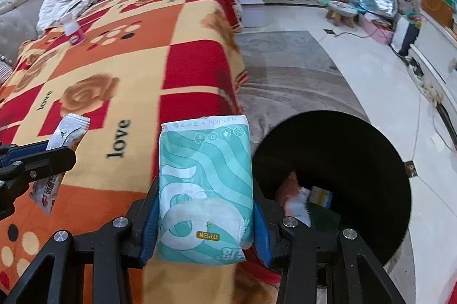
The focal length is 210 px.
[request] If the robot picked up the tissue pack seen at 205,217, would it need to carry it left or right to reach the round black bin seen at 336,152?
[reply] Right.
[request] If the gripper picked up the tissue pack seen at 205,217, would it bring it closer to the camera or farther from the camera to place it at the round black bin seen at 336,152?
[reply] Farther.
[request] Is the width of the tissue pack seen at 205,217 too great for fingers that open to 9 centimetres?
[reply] No.
